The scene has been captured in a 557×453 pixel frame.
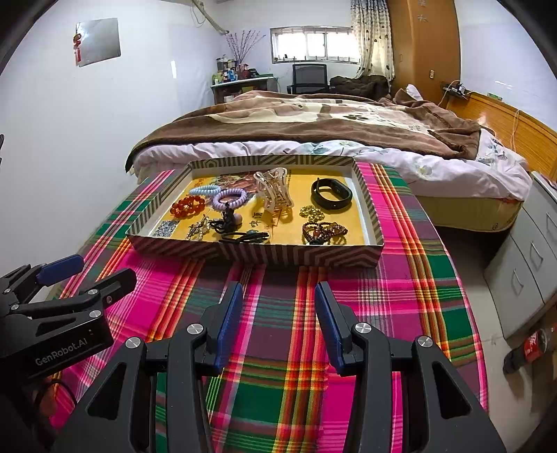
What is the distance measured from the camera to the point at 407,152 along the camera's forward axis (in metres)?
0.607

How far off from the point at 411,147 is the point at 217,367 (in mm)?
869

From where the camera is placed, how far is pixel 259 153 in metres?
0.664

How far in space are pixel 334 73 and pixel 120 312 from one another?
2.967 metres

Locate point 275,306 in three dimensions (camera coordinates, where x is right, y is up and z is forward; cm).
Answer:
(-0.1, -6.9, 19.8)

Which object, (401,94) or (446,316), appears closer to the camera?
(446,316)

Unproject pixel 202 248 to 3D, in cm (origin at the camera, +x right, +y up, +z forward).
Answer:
(-8.5, -1.7, 23.2)

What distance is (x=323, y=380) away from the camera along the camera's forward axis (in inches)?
5.51

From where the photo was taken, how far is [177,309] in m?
0.199

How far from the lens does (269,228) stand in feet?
0.908

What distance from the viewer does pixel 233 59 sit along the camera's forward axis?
213.0 cm

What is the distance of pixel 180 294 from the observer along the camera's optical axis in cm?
21.3

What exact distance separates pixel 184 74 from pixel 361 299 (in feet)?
8.055

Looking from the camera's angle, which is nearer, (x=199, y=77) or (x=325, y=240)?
(x=325, y=240)

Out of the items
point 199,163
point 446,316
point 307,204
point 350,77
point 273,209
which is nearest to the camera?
point 446,316

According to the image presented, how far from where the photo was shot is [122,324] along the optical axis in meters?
0.180

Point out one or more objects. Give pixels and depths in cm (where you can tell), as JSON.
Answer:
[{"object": "brown bracelet", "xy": [324, 232]}, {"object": "striped shallow box", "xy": [251, 253], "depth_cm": 22.5}, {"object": "black band", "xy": [331, 193]}, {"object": "cola bottle", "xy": [529, 348]}]

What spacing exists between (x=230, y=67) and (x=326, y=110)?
202.9 cm
